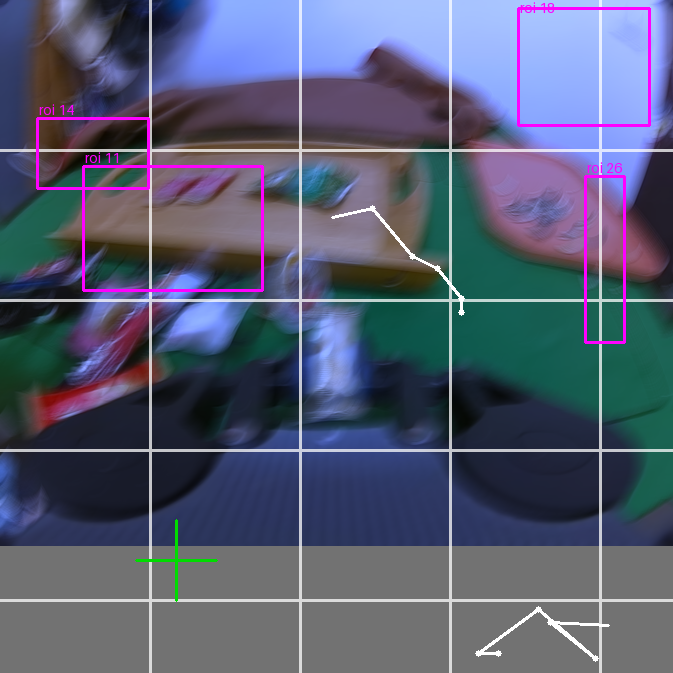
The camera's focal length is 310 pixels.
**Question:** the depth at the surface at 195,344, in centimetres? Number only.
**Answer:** 16

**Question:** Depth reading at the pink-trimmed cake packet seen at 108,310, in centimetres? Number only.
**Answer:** 17

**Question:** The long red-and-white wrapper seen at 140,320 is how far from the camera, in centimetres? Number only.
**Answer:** 17

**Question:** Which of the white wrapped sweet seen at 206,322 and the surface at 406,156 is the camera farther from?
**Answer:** surface at 406,156

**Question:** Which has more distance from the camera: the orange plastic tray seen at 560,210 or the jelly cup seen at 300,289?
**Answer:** orange plastic tray

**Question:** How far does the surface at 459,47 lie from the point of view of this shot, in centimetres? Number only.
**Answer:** 75

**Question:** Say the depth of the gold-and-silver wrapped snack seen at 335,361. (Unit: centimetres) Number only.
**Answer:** 12

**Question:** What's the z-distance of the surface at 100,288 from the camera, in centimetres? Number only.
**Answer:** 18

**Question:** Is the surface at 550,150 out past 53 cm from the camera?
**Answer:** yes

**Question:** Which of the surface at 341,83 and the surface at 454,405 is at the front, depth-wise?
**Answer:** surface at 454,405

